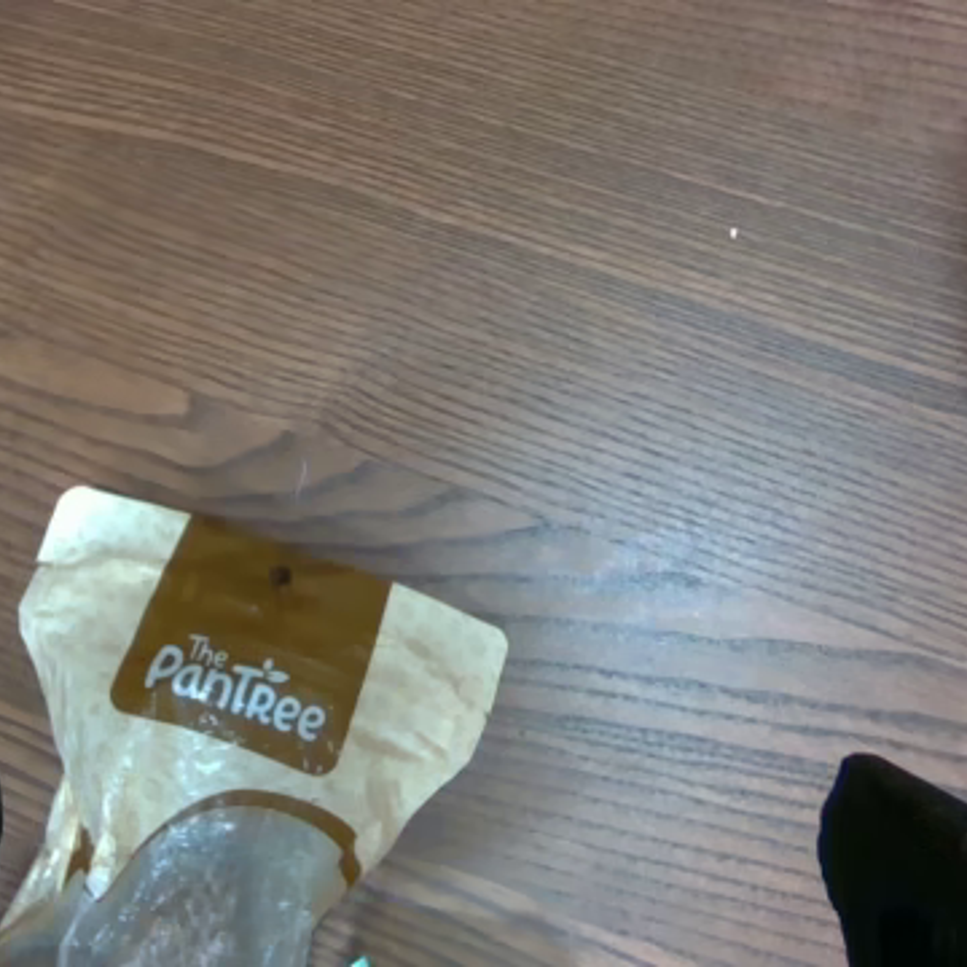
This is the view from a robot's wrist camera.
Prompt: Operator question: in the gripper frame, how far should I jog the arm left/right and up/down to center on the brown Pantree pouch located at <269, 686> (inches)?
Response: Left 1.5 inches and down 3.6 inches

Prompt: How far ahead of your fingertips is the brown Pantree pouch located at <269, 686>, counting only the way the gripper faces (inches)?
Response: 5.1 inches

